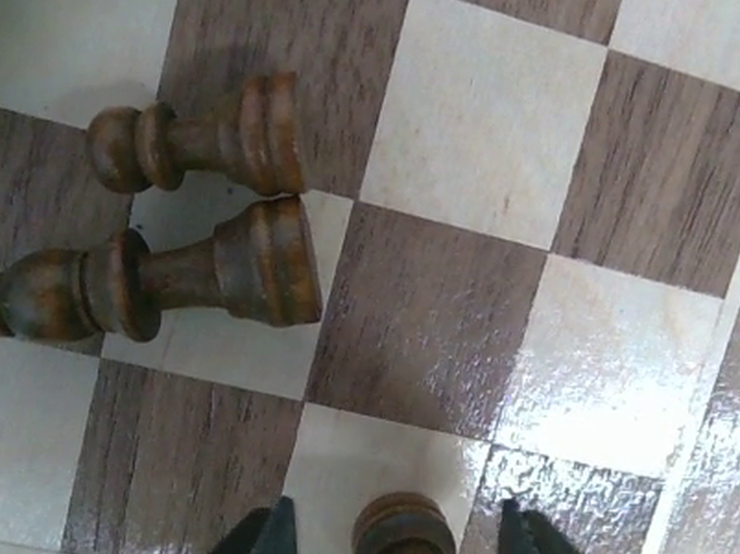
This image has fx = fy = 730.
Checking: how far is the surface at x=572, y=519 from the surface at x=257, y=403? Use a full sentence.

The direct distance between the surface at x=572, y=519 and the surface at x=257, y=403 works out to 54 mm.

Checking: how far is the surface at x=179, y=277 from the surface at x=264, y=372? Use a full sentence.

The direct distance between the surface at x=179, y=277 and the surface at x=264, y=372 works out to 22 mm.

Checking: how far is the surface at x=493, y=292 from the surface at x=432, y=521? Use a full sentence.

The direct distance between the surface at x=493, y=292 and the surface at x=432, y=521 works out to 35 mm.

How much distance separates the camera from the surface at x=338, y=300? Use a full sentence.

From the viewpoint of this photo, the surface at x=338, y=300 is 106 mm away.

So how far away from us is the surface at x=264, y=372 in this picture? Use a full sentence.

The picture puts the surface at x=264, y=372 at a depth of 107 mm.

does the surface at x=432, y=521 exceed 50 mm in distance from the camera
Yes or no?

Yes

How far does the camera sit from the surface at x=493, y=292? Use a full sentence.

In camera coordinates, the surface at x=493, y=292 has a depth of 108 mm.

